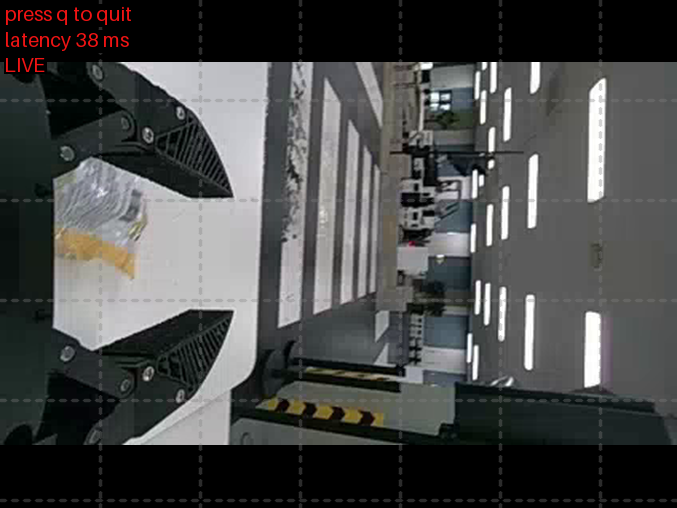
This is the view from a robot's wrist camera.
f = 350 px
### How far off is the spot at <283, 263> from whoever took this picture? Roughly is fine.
2.5 m

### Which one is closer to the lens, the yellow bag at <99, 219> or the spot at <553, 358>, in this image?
the yellow bag at <99, 219>

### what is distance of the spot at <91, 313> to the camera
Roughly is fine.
0.3 m

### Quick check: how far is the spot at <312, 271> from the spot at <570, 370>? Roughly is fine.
3.4 m

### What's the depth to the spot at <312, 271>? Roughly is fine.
3.1 m

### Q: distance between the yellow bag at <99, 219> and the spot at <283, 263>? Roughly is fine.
2.3 m

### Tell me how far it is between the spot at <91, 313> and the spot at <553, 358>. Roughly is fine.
5.5 m

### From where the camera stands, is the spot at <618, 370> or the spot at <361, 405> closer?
the spot at <361, 405>

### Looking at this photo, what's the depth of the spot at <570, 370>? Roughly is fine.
4.1 m

